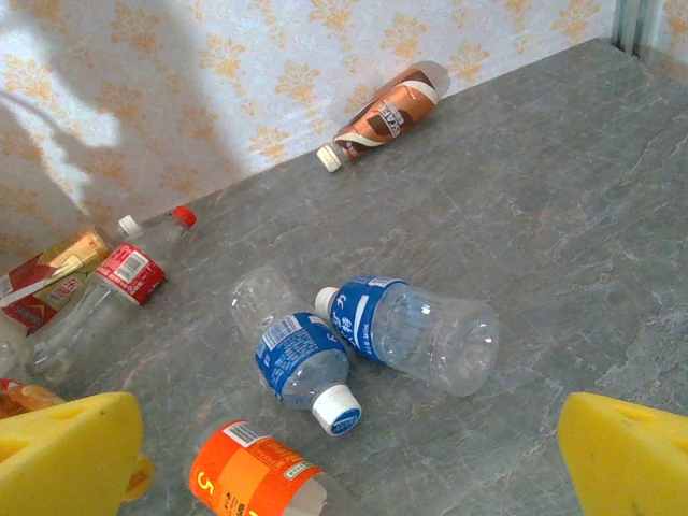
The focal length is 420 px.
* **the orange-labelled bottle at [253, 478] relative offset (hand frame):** 0.060 m left, 0.170 m down, 0.106 m forward
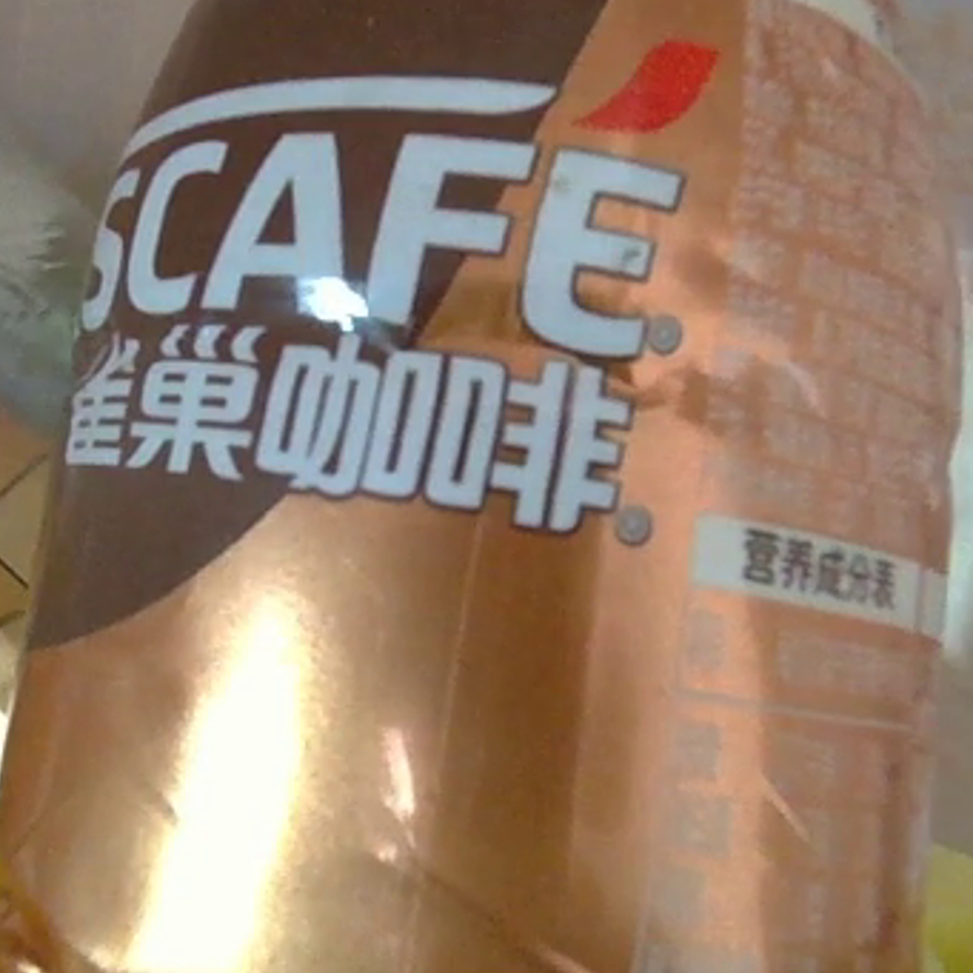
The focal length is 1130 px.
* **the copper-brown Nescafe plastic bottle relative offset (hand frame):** 0.004 m right, 0.046 m up, 0.019 m back
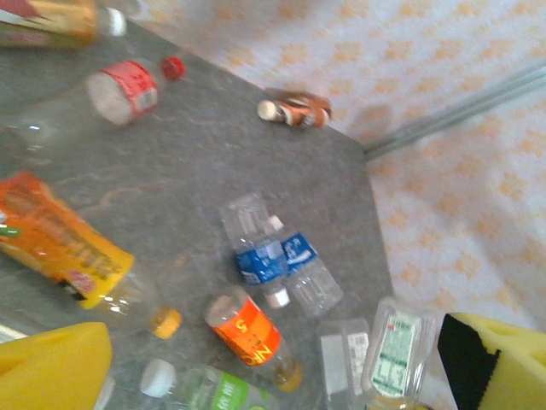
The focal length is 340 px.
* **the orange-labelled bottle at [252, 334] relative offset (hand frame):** 0.024 m left, 0.234 m down, 0.218 m forward
